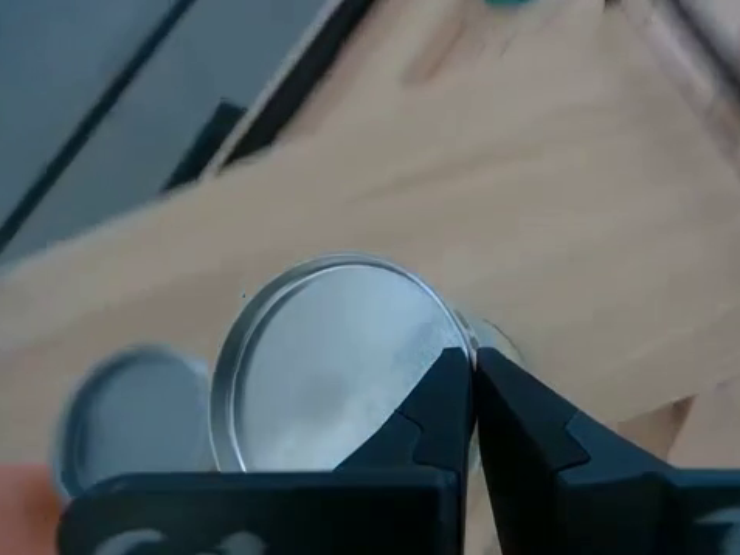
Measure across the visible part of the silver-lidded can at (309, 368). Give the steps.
True size ~ 6.8 cm
Opposite edges: (213, 439), (426, 283)
Size in pixels = sqrt((426 - 213)**2 + (439 - 283)**2) = 264 px
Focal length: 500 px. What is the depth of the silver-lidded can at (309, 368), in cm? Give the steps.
Distance = focal length * true size / size in pixels = 500 * 6.8 / 264 = 12.9 cm
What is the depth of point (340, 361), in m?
0.12
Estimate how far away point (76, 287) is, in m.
0.28
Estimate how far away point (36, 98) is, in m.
1.92
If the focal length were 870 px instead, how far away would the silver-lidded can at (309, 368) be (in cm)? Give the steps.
Distance = focal length * true size / size in pixels = 870 * 6.8 / 264 = 22.4 cm
